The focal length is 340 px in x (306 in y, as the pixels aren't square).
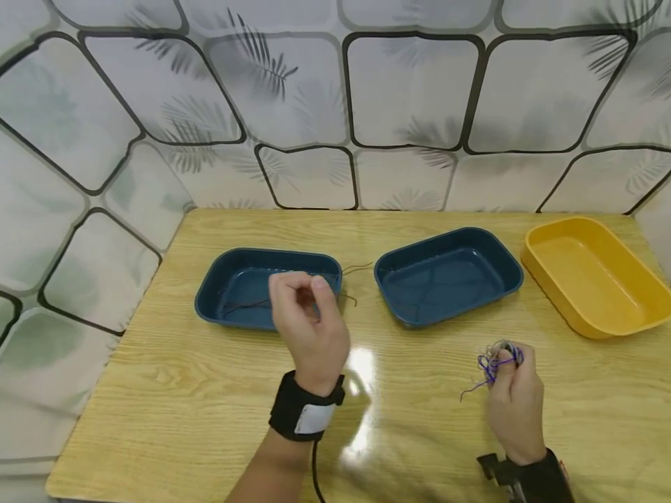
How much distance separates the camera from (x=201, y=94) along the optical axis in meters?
0.56

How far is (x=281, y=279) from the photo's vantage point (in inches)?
14.08

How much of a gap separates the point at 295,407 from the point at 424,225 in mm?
504

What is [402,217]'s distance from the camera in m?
0.74

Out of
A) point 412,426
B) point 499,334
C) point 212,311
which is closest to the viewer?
point 412,426

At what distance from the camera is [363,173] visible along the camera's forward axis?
66.6 centimetres

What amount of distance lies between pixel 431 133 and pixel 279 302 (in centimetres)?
41.5

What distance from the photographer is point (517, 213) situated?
70.5 cm

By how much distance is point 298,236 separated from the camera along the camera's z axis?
29.44 inches

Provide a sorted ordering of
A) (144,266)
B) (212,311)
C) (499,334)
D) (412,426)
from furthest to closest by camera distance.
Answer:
(144,266) > (212,311) > (499,334) > (412,426)

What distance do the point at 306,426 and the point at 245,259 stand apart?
1.342 ft

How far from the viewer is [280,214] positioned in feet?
2.62

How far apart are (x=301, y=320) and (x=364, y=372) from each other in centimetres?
27.4

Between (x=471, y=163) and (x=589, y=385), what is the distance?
0.46 m

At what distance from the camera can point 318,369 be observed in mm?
336

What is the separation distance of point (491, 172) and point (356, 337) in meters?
0.43

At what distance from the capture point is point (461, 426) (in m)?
0.48

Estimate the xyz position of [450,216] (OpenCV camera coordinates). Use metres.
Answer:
(0.256, -0.086, 0.724)

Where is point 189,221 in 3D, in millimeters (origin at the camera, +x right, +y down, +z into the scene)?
(-334, -77, 809)

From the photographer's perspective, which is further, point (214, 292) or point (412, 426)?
point (214, 292)

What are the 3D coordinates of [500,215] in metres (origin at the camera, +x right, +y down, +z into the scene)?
(0.363, -0.089, 0.707)

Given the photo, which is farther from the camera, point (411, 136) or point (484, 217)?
point (484, 217)
